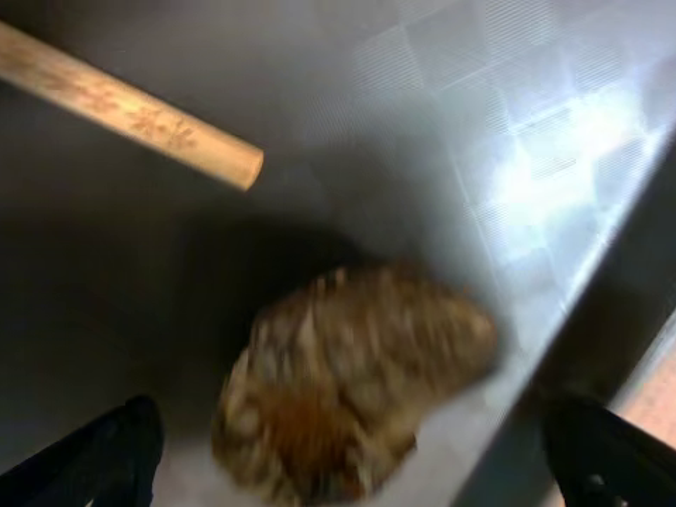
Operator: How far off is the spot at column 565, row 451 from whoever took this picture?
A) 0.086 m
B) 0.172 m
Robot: A
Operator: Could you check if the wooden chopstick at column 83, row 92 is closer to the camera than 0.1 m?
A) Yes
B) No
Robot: A
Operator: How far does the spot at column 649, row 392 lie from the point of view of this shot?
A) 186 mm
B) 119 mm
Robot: B
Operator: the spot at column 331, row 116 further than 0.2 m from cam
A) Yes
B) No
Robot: B
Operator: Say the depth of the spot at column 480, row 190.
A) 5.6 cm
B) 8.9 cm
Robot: B
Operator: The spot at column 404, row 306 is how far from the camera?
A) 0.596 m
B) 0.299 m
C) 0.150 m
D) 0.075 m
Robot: D
